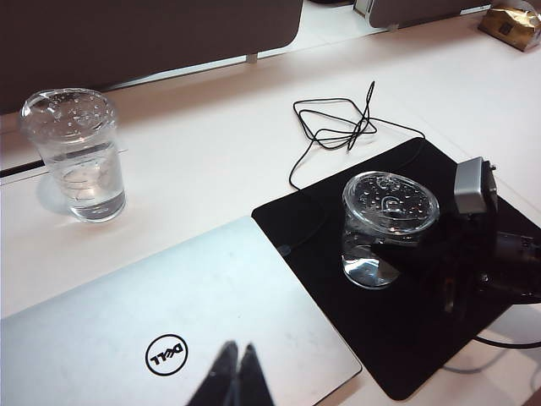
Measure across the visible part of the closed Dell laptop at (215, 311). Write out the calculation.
Actual size ≈ 31.2 cm
Edges: (21, 311), (321, 311)
Apparent size = 321 - 21 = 300 px
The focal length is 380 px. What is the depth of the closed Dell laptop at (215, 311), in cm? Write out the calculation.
Depth = focal length * actual size / apparent size = 380 * 31.2 / 300 = 39.5 cm
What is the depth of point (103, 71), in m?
0.626
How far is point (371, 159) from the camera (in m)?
0.631
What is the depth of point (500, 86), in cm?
84.0
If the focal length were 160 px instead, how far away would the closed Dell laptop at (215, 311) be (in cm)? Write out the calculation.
Depth = focal length * actual size / apparent size = 160 * 31.2 / 300 = 16.6 cm
